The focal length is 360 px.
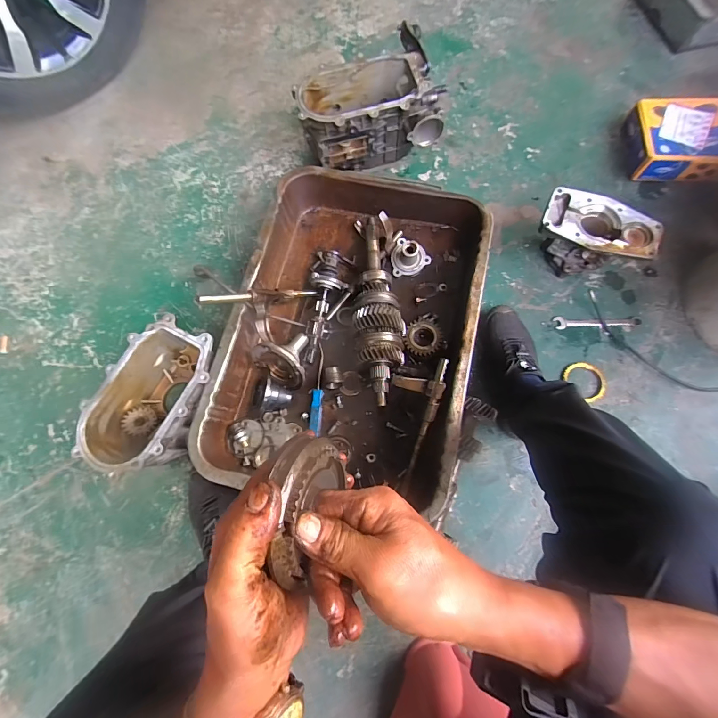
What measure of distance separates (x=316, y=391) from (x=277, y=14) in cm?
107.1

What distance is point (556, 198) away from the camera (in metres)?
0.670

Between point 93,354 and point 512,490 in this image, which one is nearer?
point 512,490

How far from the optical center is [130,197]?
33.78 inches

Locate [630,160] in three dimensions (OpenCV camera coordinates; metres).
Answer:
(0.587, -0.429, 0.773)

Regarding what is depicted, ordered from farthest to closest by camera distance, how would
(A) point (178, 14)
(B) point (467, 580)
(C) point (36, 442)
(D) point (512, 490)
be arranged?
(A) point (178, 14) > (C) point (36, 442) > (D) point (512, 490) > (B) point (467, 580)

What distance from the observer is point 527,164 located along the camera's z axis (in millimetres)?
816

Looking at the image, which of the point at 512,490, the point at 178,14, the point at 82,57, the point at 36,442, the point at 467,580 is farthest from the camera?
the point at 178,14

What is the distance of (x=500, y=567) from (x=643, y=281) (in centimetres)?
62.3

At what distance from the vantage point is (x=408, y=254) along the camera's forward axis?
723 mm

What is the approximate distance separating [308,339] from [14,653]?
740 millimetres

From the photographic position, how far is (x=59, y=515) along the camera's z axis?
67.7cm

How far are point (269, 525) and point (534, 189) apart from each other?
878 millimetres

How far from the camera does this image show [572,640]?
0.194 m

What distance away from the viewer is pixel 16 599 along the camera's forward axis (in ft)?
2.096

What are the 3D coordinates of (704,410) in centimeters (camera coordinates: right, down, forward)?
(63.9, 9.5, 66.1)

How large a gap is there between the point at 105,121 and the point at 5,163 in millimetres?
267

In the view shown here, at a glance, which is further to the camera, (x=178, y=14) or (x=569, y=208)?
(x=178, y=14)

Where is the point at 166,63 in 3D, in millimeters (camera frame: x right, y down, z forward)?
(-513, -788, 953)

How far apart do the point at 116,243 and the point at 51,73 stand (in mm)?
448

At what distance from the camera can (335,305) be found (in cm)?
72.6

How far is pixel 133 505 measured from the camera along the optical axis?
667 mm
